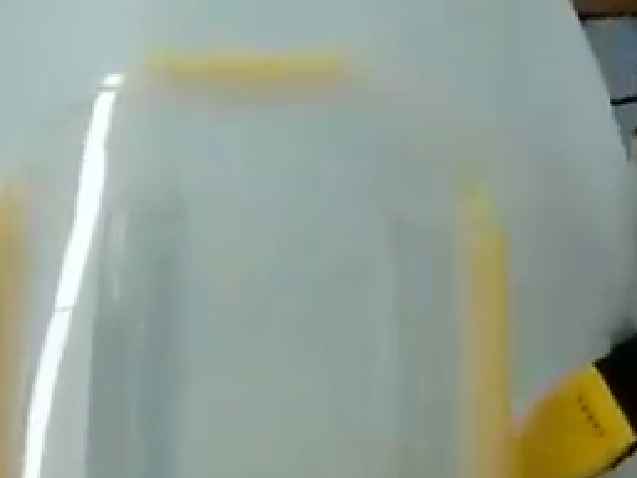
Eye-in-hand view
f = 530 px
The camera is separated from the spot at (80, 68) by 24.2 cm.
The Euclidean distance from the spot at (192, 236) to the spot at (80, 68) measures 11.5 cm.
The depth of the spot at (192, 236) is 21.5 cm.
